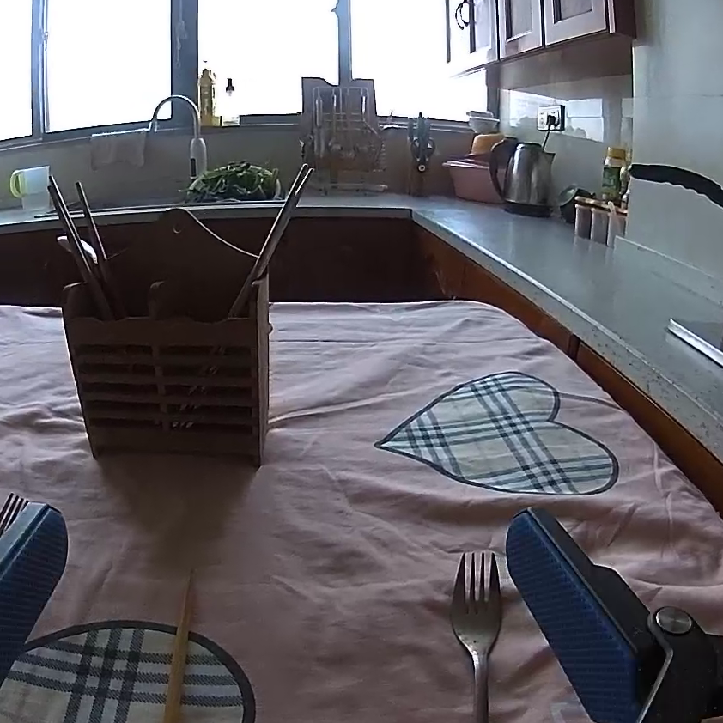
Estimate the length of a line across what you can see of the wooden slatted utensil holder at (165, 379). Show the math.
True size ≈ 18.2 cm
Opposite edges: (164, 452), (167, 218)
Apparent size = √((167 − 164)² + (452 − 218)²) = 234 px
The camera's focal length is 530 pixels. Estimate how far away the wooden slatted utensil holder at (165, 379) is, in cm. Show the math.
Distance from the camera = focal length × true size / apparent size = 530 × 18.2 / 234 = 41.2 cm
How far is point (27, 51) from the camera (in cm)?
186.5
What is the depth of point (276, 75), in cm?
194.4
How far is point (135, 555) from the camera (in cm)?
29.7
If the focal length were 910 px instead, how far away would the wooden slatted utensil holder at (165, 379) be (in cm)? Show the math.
Distance from the camera = focal length × true size / apparent size = 910 × 18.2 / 234 = 70.8 cm
